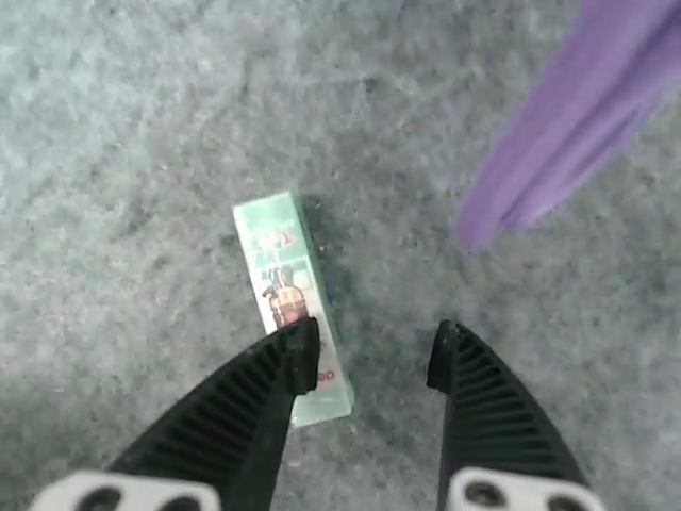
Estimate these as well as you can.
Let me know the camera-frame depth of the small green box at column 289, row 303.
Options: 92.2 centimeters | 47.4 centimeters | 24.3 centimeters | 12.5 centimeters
12.5 centimeters

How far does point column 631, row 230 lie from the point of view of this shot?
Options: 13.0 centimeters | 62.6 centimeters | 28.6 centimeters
13.0 centimeters

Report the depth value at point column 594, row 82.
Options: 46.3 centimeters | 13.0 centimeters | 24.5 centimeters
13.0 centimeters

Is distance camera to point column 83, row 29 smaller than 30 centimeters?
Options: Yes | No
Yes

